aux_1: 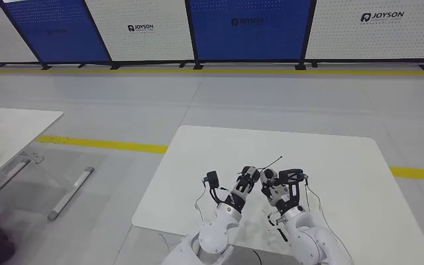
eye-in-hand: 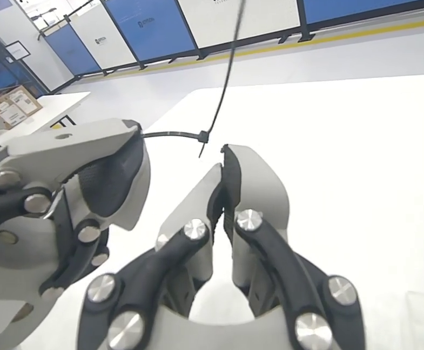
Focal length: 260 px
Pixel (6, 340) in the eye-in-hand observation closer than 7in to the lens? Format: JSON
{"estimate": true}
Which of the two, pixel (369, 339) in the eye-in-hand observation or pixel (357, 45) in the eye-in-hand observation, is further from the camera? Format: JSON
{"estimate": "pixel (357, 45) in the eye-in-hand observation"}
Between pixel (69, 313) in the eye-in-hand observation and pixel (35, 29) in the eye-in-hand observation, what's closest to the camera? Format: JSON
{"estimate": "pixel (69, 313) in the eye-in-hand observation"}
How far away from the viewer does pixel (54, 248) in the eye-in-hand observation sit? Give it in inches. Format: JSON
{"estimate_in": 4.7}
